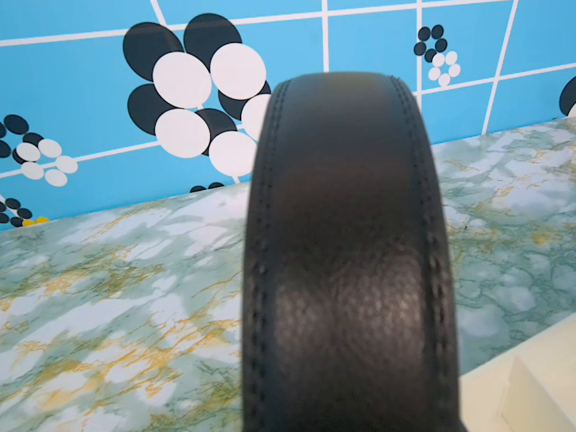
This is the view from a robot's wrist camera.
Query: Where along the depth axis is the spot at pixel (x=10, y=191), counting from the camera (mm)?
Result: That's 462 millimeters.
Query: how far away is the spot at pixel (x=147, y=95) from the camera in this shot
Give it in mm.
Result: I'd say 403 millimeters.
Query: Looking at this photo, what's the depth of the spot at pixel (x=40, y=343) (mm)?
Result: 350 millimeters.
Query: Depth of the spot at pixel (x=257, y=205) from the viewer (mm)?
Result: That's 66 millimeters.
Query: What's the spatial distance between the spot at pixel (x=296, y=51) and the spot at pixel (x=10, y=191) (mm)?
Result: I'd say 343 millimeters.
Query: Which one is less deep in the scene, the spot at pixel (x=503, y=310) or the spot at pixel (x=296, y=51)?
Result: That's the spot at pixel (x=503, y=310).
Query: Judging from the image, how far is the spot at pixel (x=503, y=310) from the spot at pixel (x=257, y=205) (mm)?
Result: Around 279 millimeters.
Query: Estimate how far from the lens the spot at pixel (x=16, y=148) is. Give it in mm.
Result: The depth is 432 millimeters.
